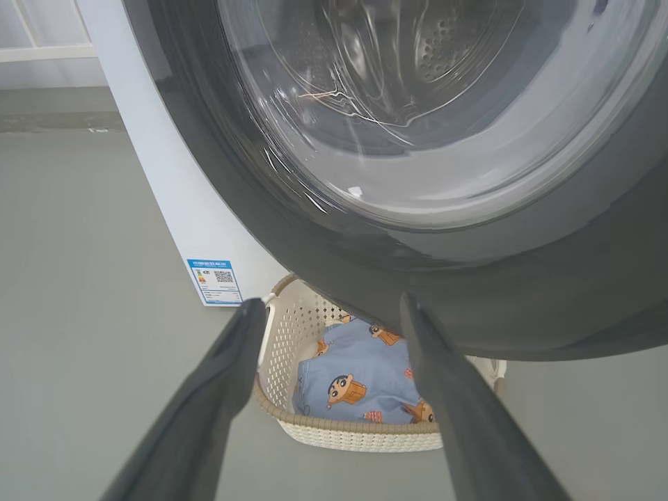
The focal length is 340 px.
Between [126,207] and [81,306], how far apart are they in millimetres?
297

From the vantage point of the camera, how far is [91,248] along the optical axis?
0.719 metres

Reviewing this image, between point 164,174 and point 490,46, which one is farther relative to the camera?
point 164,174

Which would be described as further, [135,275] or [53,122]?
[53,122]

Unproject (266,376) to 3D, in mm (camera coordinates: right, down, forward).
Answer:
(-78, 148, 411)

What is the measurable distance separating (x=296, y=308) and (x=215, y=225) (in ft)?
0.536

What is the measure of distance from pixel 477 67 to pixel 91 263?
0.743 meters

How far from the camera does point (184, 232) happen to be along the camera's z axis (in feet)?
1.566

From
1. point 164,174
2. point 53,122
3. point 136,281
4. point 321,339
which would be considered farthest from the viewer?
point 53,122

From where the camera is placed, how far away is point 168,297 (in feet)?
2.047

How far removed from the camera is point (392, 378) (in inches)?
16.50

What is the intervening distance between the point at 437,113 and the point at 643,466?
0.516 meters

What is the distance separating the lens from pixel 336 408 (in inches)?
15.83

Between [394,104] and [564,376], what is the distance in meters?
0.469

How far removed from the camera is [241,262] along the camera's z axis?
20.12 inches

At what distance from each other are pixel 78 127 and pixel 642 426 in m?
1.558

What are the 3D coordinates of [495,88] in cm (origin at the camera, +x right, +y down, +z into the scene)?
(17.2, -17.3, 35.9)

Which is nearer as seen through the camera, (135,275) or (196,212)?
(196,212)

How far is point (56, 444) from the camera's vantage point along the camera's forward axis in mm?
449

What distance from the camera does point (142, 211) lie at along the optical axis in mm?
806

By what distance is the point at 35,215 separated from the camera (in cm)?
79.7

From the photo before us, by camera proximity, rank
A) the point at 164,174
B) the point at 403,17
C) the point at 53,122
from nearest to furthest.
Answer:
1. the point at 403,17
2. the point at 164,174
3. the point at 53,122

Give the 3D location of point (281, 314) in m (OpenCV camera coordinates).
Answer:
(-0.071, 0.088, 0.479)
